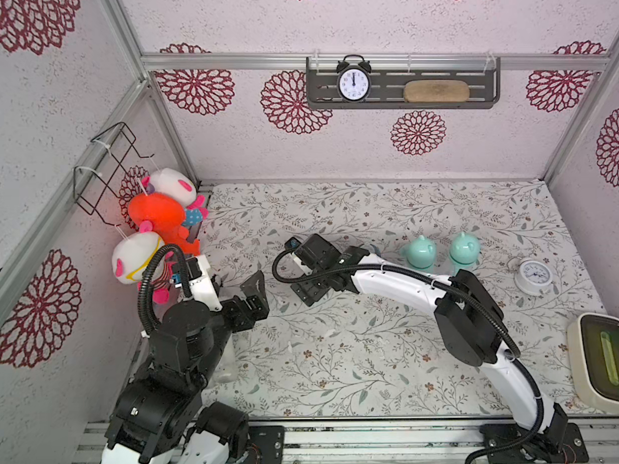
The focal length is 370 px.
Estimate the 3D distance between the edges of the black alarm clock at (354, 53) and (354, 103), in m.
0.129
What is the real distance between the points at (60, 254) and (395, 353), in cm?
72.7
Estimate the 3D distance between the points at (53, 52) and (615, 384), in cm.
128.7
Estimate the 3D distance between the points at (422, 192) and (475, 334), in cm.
70.8
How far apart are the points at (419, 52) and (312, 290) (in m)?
0.651
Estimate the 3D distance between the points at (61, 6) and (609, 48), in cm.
121.9
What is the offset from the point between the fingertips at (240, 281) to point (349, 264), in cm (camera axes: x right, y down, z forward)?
19.9, -3.1, 0.8
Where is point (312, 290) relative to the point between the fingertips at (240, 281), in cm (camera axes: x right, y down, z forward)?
11.3, 4.8, 16.2
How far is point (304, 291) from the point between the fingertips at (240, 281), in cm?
20.4
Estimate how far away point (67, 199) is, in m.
0.690
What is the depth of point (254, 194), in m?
1.216
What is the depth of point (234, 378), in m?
0.815
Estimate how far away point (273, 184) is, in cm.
123.5
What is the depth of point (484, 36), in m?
0.920
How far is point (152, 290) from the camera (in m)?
0.540
